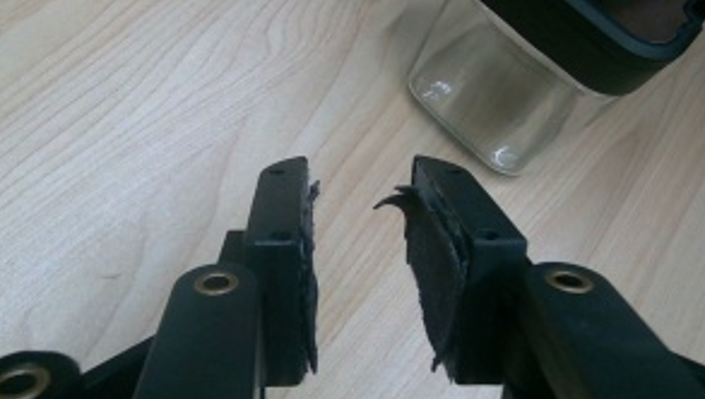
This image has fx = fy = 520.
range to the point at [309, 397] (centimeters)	18.0
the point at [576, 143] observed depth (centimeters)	25.5
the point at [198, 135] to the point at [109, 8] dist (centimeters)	7.5
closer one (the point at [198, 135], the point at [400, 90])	point at [198, 135]
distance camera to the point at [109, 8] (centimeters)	22.6
